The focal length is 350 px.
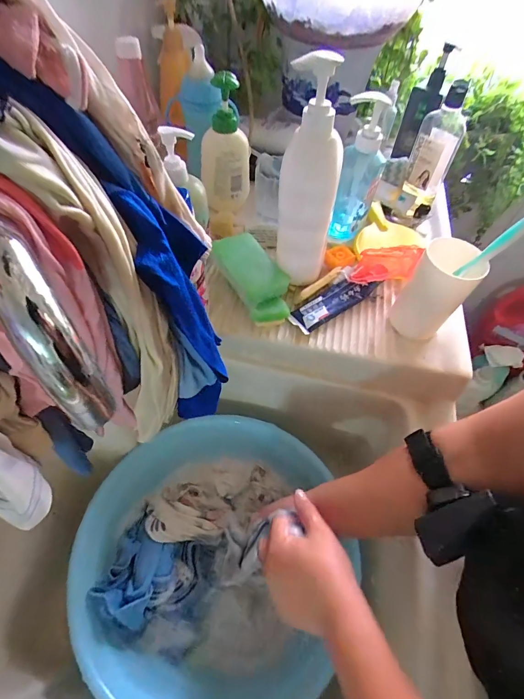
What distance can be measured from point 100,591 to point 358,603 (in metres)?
0.31

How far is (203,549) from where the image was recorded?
0.50 metres

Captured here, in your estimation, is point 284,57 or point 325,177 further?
point 284,57

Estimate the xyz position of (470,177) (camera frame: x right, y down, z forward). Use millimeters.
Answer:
(626, -517, 1053)

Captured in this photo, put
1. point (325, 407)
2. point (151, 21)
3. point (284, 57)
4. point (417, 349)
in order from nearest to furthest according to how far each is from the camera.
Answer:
point (417, 349), point (325, 407), point (151, 21), point (284, 57)

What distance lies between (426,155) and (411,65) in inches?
10.65

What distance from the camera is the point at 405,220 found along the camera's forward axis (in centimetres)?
62.1

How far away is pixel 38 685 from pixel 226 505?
27.2 centimetres

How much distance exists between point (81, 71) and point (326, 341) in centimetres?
36.9

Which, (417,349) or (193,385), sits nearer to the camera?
(193,385)

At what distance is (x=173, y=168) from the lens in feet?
1.44

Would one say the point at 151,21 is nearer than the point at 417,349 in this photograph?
No

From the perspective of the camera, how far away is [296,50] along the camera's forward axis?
0.63m

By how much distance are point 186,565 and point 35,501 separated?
323 mm

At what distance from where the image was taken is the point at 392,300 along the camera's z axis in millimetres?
525

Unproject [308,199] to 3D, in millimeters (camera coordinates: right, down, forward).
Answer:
(51, -165, 387)

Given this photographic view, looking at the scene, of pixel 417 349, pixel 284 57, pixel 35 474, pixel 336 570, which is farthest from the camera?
pixel 284 57

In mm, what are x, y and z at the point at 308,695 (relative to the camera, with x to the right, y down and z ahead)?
(49, 363, 369)

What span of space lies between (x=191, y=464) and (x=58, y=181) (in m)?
0.49

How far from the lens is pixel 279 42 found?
669 millimetres

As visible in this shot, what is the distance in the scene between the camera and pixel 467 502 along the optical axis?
0.29 metres

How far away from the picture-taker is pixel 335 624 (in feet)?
0.94

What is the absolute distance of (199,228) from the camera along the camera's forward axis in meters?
0.28
